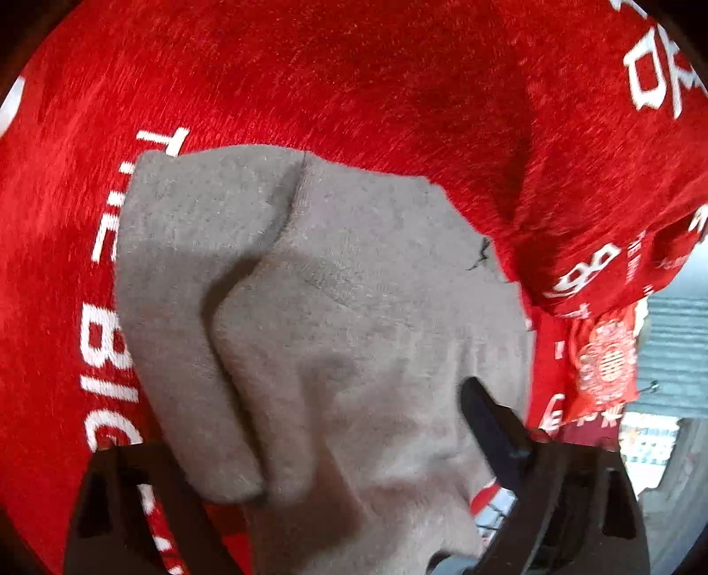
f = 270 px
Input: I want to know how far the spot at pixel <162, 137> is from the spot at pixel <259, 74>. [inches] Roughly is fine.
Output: 3 inches
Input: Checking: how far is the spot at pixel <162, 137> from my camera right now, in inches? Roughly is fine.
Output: 5 inches
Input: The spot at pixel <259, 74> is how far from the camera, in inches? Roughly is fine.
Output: 5 inches
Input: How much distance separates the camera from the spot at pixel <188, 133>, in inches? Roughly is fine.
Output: 5 inches
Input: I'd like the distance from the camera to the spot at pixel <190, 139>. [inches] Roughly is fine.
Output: 5 inches
